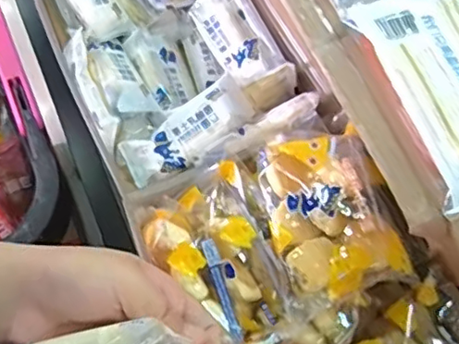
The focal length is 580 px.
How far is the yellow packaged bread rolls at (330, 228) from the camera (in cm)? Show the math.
Endpoints: (315, 135), (358, 297)
Actual size ≈ 12.3 cm
Apparent size = √((358 − 315)² + (297 − 135)²) = 168 px
Distance from the camera = focal length × actual size / apparent size = 580 × 12.3 / 168 = 42.5 cm
